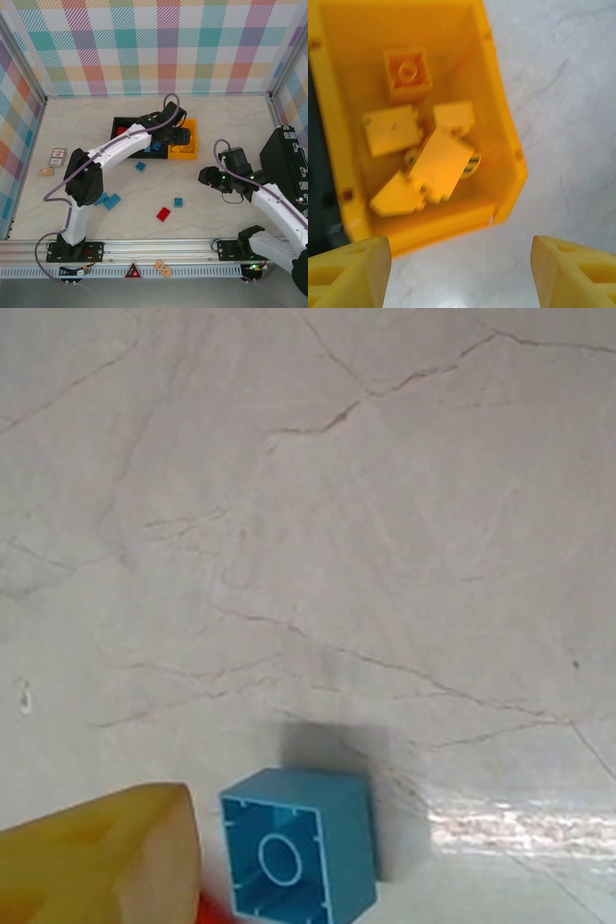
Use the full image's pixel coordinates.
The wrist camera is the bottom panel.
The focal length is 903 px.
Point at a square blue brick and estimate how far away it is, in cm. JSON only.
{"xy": [296, 849], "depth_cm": 21.3}
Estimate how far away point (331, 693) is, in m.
0.230
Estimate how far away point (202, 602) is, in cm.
25.0
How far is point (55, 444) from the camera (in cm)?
27.6
